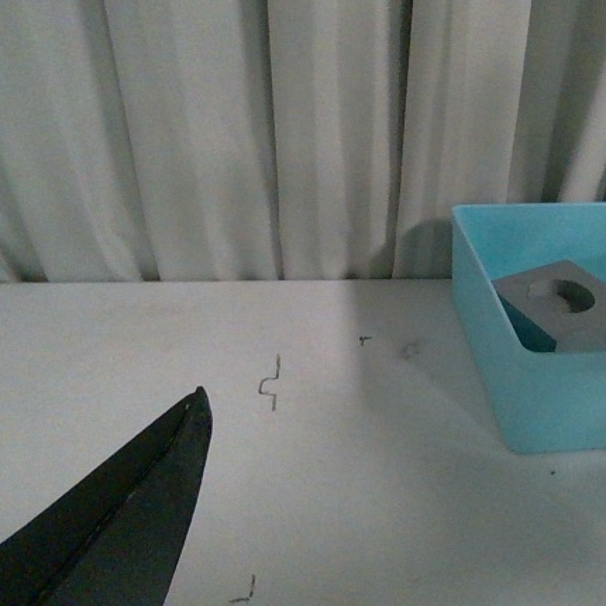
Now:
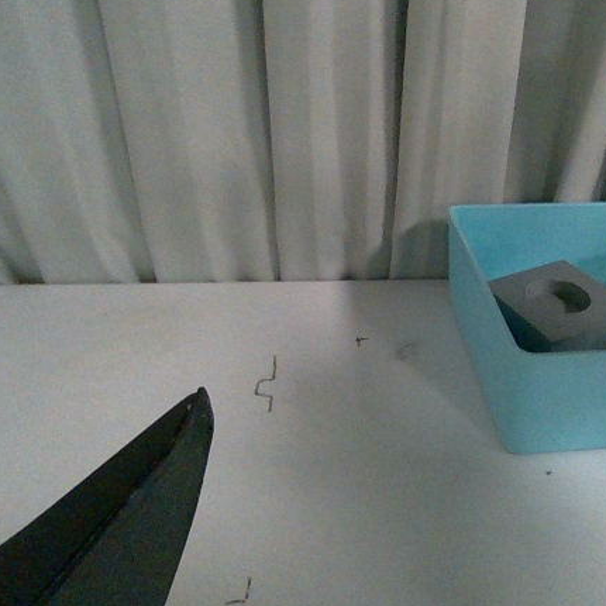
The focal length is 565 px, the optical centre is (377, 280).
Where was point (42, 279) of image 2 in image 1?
[45, 277]
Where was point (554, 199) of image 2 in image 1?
[558, 199]
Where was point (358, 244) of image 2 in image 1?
[362, 243]
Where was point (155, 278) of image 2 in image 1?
[158, 276]
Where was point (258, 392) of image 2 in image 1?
[262, 391]
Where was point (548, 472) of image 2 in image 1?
[553, 472]
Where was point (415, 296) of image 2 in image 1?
[417, 296]
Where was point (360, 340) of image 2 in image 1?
[363, 339]
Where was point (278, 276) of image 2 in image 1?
[281, 275]
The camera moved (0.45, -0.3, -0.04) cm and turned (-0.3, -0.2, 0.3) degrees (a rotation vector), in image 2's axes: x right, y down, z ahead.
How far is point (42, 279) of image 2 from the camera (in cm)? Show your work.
Same point in image 1: (45, 277)
Lens distortion: small
Without the rotation = (45, 277) rotated by (0.3, 0.2, -0.3) degrees = (48, 276)
Shift in x = 48 - 42 = 6 px, too small to triangulate
Depth by eye ≈ 61.2 cm
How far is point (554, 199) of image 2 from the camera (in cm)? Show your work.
Same point in image 1: (558, 199)
Lens distortion: small
Without the rotation = (558, 199) rotated by (0.3, 0.2, -0.3) degrees = (560, 195)
Shift in x = 560 - 554 = 6 px, too small to triangulate
Depth by eye ≈ 57.9 cm
